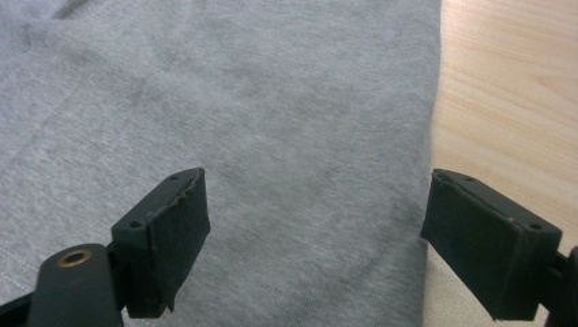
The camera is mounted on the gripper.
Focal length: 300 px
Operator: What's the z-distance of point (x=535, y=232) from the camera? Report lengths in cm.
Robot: 6.0 cm
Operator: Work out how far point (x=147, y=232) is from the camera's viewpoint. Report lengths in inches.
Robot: 2.5 in
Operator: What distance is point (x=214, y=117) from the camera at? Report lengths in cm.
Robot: 14.8 cm
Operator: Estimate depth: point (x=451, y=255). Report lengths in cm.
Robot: 8.1 cm
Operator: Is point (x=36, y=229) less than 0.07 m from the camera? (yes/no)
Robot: no
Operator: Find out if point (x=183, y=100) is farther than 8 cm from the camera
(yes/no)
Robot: yes
